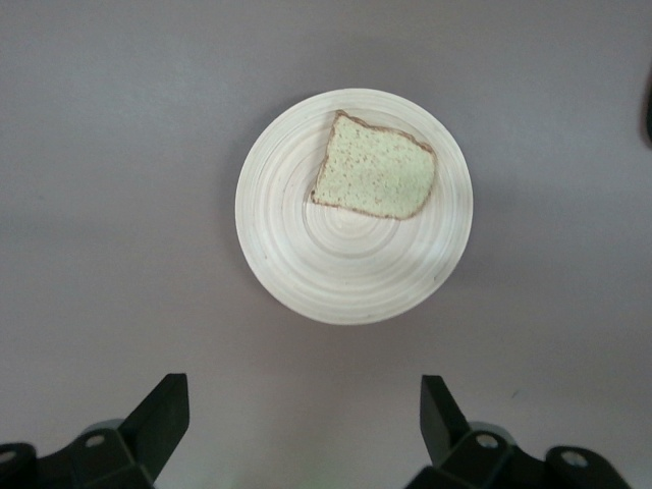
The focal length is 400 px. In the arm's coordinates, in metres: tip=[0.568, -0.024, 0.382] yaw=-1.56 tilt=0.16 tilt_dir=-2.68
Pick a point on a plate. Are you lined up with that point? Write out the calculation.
Plate: at (342, 267)
Where the gripper would land: (302, 232)
Gap right in the picture: about 0.054 m
Gap up in the picture: about -0.052 m
Picture right, in the arm's axes = (cos(yaw), sin(yaw)) = (cos(-1.56), sin(-1.56)) = (0.011, -1.000)
Picture up, in the arm's axes = (-sin(yaw), cos(yaw)) = (1.000, 0.011)
Move = gap right * picture right + gap up * picture up = 0.054 * (0.011, -1.000) + (-0.052) * (1.000, 0.011) = (-0.051, -0.055) m
Target = tip + move = (0.568, -0.024) + (-0.051, -0.055) = (0.517, -0.079) m
Distance to move = sqrt((-0.051)^2 + (-0.055)^2) = 0.075 m
Lined up (within 0.02 m)? 0.075 >= 0.02, so no
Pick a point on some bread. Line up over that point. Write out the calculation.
Bread: at (377, 172)
Where the gripper would land: (302, 232)
Gap right in the picture: about 0.096 m
Gap up in the picture: about 0.078 m
Picture right, in the arm's axes = (cos(yaw), sin(yaw)) = (cos(-1.56), sin(-1.56)) = (0.011, -1.000)
Picture up, in the arm's axes = (-sin(yaw), cos(yaw)) = (1.000, 0.011)
Move = gap right * picture right + gap up * picture up = 0.096 * (0.011, -1.000) + 0.078 * (1.000, 0.011) = (0.079, -0.095) m
Target = tip + move = (0.568, -0.024) + (0.079, -0.095) = (0.647, -0.119) m
Distance to move = sqrt(0.079^2 + (-0.095)^2) = 0.124 m
Lined up before the move (within 0.02 m)? 0.124 >= 0.02, so no
